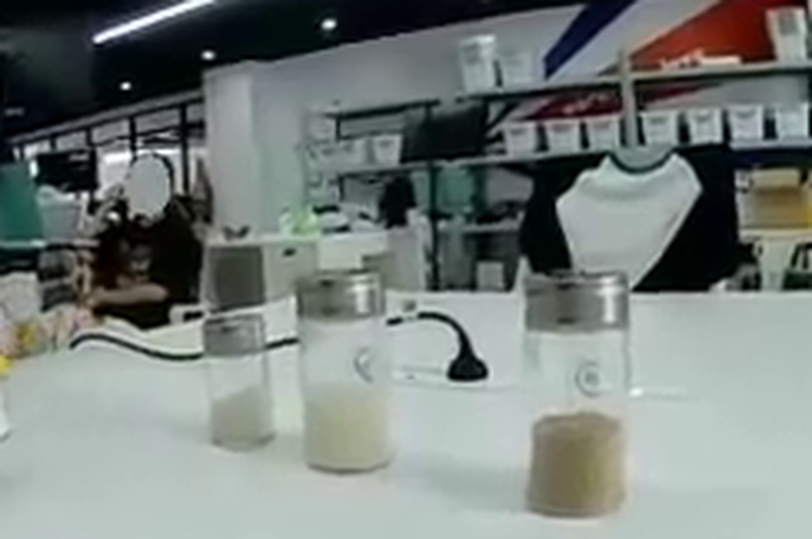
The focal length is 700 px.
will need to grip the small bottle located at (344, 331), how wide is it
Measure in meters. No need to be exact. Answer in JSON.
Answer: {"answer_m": 0.05}
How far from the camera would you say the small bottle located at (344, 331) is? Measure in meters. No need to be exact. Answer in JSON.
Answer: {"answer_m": 0.41}
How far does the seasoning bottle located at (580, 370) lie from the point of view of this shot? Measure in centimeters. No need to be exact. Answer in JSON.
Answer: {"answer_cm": 32}
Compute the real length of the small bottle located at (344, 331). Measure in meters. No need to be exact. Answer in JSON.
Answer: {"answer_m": 0.12}
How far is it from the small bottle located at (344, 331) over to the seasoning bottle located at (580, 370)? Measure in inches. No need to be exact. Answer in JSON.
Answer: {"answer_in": 6}
